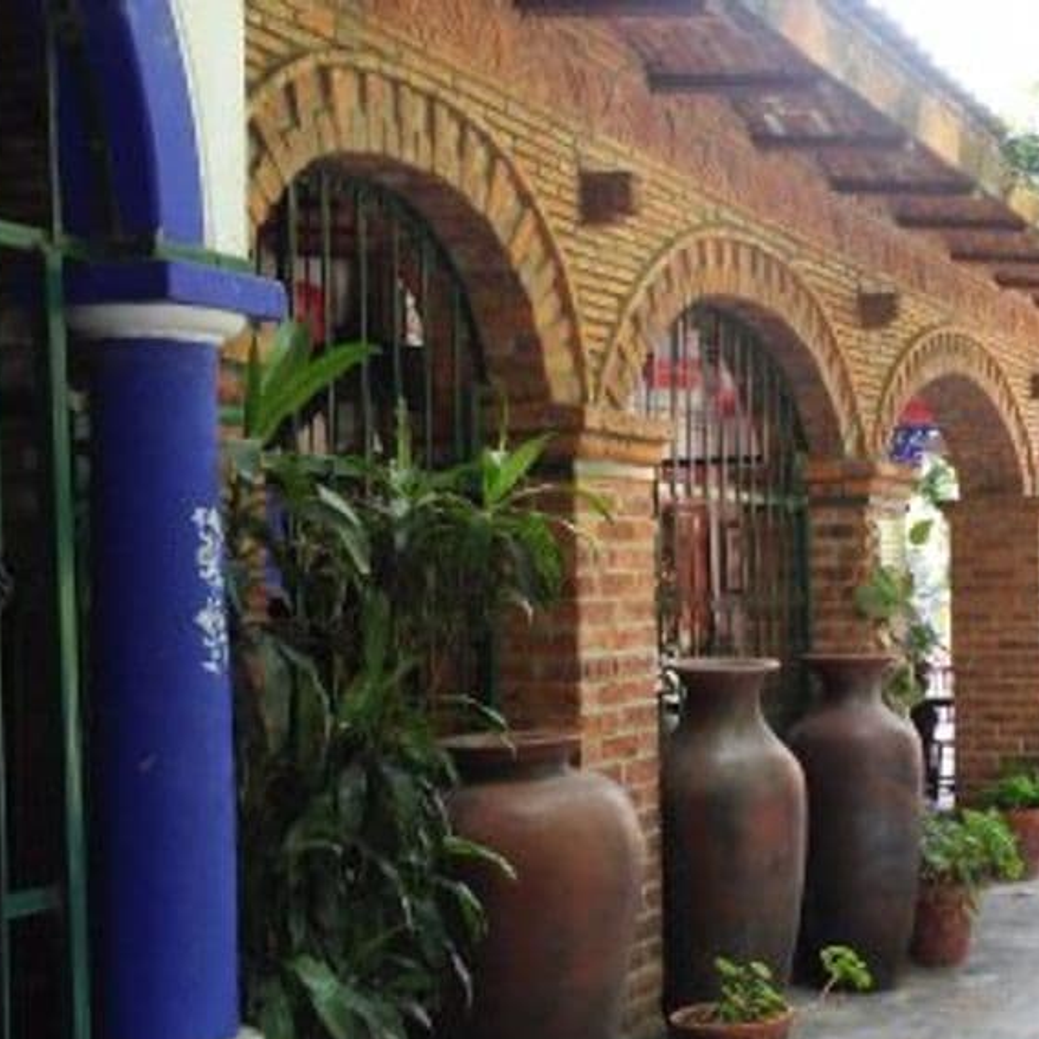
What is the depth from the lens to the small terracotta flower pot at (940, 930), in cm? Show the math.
Edge pixels: (944, 881), (944, 969)
Physical span across the view ~ 32.3 cm
Span in pixels = 969 - 881 = 88 px
Focal length ~ 1890 px
Depth = focal length * physical span / span in pixels = 1890 * 32.3 / 88 = 693.7 cm
